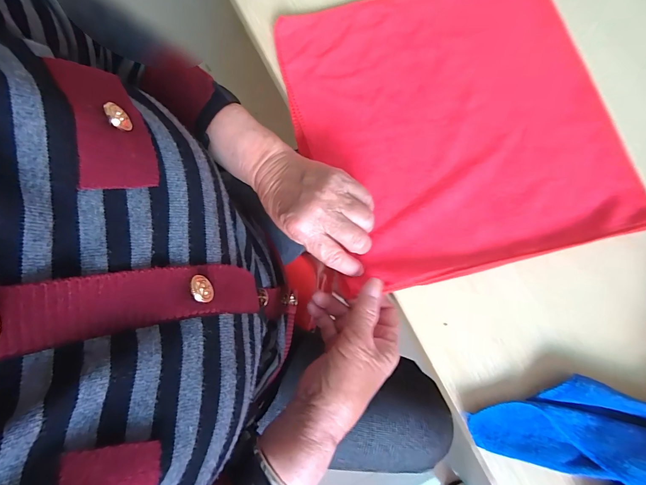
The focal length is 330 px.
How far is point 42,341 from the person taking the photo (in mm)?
137

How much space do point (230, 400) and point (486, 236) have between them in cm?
27.3

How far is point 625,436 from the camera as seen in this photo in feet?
0.978

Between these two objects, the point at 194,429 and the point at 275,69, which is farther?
the point at 275,69

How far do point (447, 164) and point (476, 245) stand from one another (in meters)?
0.087

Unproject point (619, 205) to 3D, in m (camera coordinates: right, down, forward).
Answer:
(0.288, -0.037, 0.342)

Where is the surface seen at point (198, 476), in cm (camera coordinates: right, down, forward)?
(-6.4, 11.9, 17.1)

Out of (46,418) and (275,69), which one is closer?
(46,418)

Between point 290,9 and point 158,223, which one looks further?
point 290,9

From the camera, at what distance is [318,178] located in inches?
11.12

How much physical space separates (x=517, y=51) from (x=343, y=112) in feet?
0.691

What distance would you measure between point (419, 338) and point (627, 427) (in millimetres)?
177

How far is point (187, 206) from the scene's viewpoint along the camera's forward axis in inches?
7.63

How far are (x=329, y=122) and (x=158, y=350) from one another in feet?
0.897

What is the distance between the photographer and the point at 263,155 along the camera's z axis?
308mm

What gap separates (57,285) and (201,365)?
7.7 centimetres

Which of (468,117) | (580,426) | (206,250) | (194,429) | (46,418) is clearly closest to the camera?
(46,418)

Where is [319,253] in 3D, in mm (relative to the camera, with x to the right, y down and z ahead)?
(-3, 9, 282)

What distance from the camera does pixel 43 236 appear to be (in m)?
0.144

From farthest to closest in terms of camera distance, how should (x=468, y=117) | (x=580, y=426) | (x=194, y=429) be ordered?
(x=468, y=117), (x=580, y=426), (x=194, y=429)

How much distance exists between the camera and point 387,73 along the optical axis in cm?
36.0

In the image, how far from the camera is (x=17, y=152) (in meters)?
0.141

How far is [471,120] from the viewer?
0.360 m
